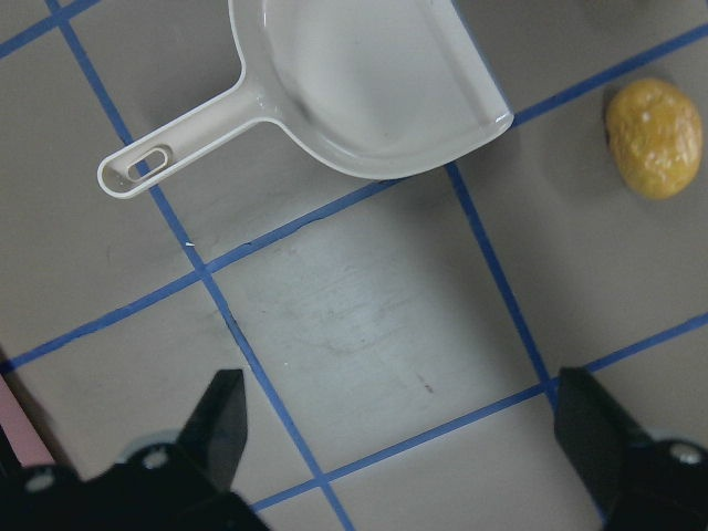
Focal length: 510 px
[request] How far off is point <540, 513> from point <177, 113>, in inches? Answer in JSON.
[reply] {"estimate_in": 19.5}
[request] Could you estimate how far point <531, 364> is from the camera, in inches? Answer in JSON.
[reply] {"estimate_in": 18.3}
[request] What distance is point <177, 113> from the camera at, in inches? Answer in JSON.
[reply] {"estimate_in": 17.4}
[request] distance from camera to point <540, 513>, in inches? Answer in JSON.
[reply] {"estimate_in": 19.1}
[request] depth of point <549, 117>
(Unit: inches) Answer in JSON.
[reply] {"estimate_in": 17.2}
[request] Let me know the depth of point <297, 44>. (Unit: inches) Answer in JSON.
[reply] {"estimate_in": 15.5}
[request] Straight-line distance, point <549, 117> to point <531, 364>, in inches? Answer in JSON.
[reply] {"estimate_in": 8.6}
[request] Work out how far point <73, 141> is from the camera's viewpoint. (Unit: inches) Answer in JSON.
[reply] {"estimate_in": 17.4}
